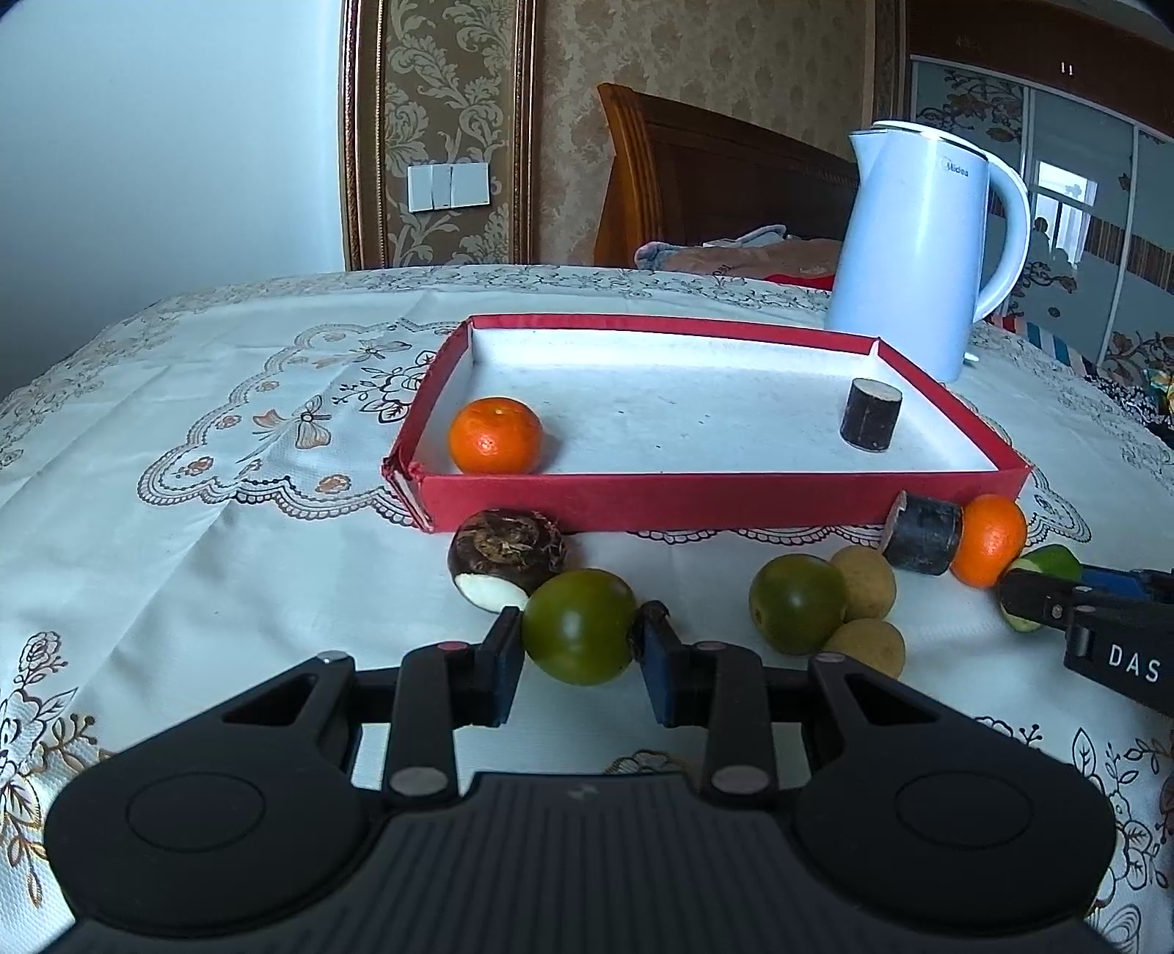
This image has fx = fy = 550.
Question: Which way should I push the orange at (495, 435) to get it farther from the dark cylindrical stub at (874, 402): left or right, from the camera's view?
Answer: Left.

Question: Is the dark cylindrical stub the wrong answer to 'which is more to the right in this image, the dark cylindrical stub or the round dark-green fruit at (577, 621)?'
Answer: No.

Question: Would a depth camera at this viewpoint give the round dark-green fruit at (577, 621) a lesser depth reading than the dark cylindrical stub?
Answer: Yes.

